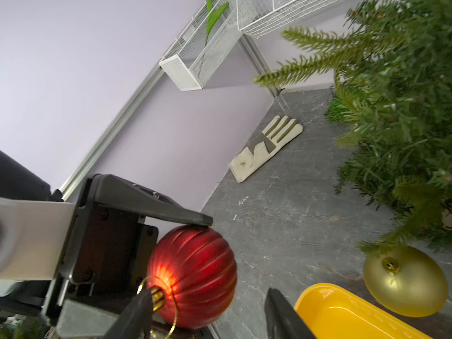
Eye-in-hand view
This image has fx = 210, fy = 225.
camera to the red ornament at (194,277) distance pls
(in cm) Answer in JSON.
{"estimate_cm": 10.8}
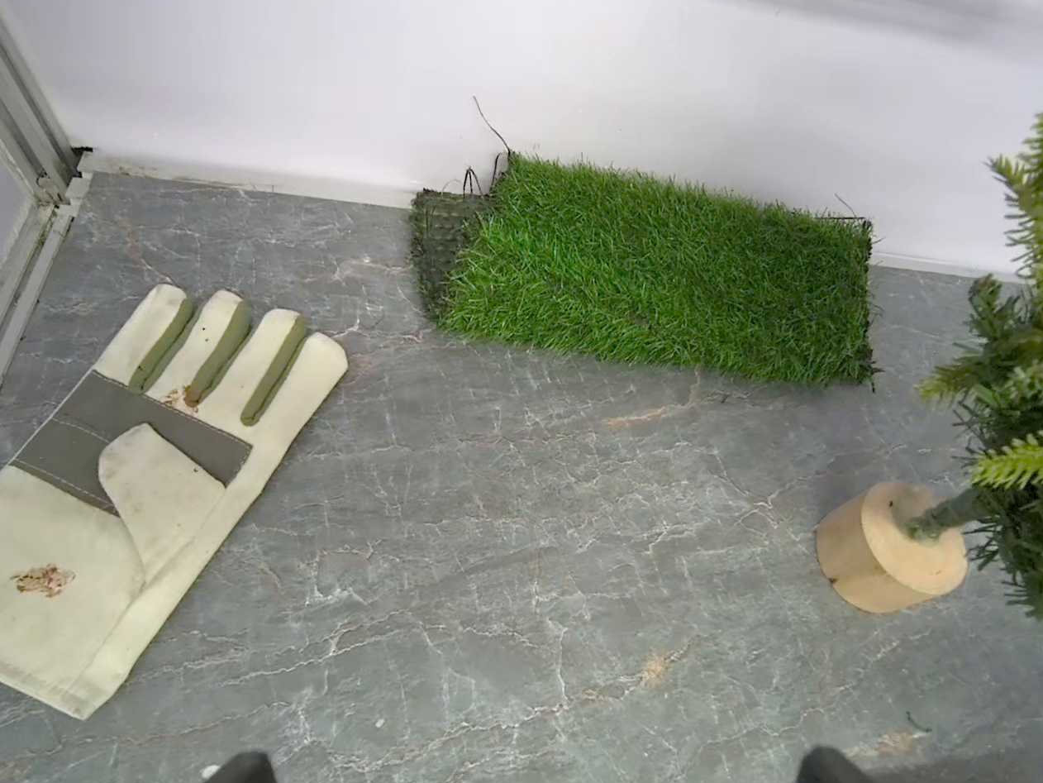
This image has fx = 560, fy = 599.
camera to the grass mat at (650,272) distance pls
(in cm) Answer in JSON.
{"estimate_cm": 44.7}
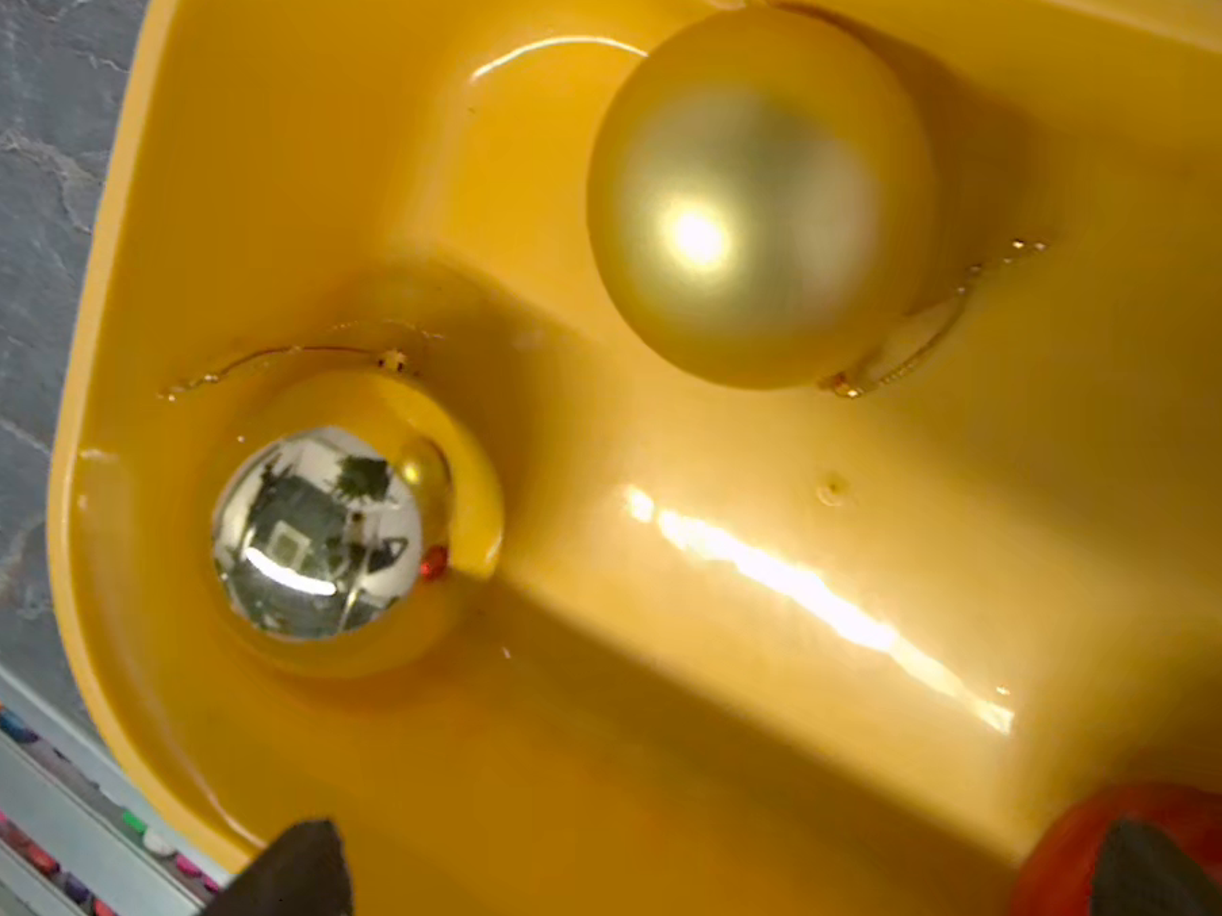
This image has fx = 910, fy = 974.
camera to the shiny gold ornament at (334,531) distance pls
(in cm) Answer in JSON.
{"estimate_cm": 17.0}
